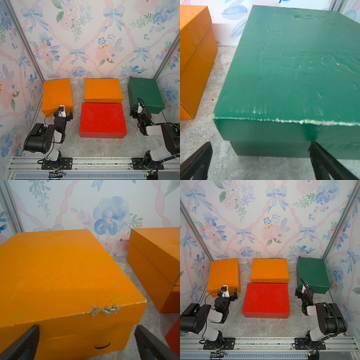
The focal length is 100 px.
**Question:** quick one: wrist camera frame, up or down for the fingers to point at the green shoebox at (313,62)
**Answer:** Go up.

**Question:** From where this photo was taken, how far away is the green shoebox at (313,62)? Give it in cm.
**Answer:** I'd estimate 11.8 centimetres.

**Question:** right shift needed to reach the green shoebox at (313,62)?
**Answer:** yes

